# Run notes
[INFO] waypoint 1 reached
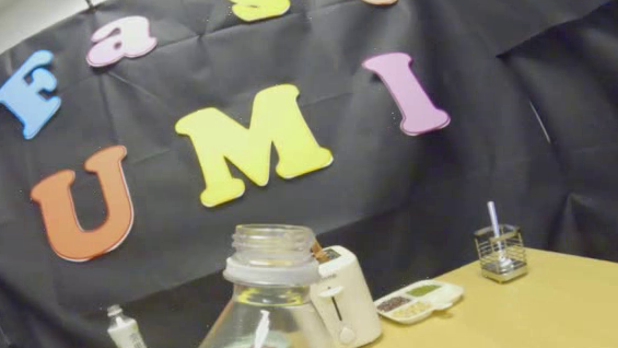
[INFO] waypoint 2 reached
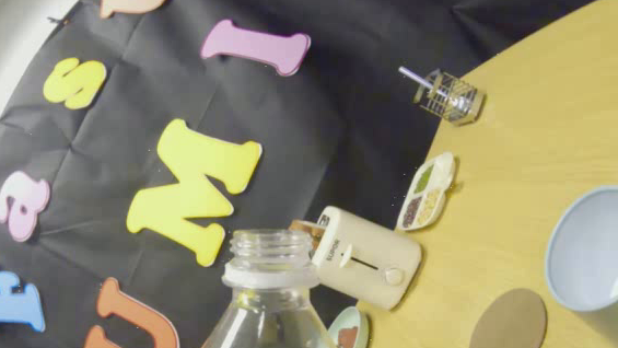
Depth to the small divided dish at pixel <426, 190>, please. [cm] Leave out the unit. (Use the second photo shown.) 65.1
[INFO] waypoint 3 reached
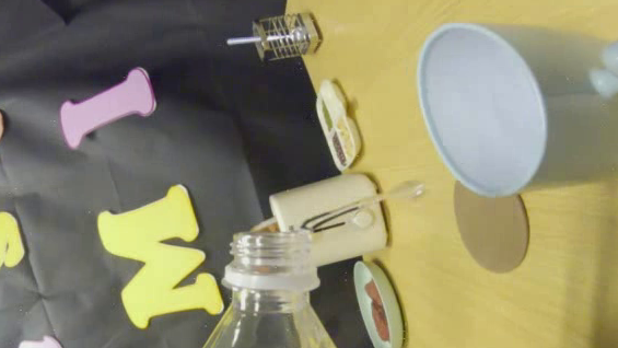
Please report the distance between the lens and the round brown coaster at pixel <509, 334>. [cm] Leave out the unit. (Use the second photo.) 27.2
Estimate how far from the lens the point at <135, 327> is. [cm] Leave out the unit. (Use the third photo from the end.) 52.4
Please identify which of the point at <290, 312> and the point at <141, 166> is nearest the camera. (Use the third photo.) point at <290, 312>
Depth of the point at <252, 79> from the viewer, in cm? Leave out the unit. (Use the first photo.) 94.7
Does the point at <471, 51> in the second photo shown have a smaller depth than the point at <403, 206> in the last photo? no
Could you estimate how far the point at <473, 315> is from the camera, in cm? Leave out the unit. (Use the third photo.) 34.8
